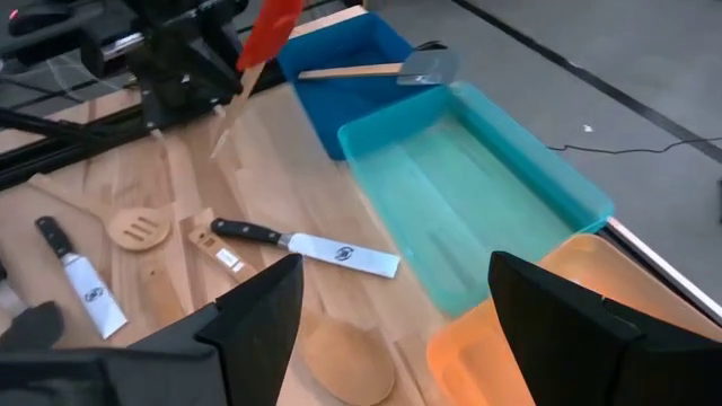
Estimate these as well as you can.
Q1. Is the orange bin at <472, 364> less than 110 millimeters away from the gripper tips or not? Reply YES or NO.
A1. NO.

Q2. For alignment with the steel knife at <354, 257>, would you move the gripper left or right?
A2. Left, no doubt.

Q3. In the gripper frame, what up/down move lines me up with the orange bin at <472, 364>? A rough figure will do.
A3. Shift 19 centimeters down.

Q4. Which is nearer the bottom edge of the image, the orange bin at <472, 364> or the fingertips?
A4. The orange bin at <472, 364> is closer to the bottom edge than the fingertips.

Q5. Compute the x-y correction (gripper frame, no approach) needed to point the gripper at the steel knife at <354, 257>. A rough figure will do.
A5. It's 3 centimeters left and 14 centimeters down.

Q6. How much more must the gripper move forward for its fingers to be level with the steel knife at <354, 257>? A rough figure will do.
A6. 27 centimeters along the approach axis.

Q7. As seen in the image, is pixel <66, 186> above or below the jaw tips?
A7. In the image, pixel <66, 186> is above the jaw tips.

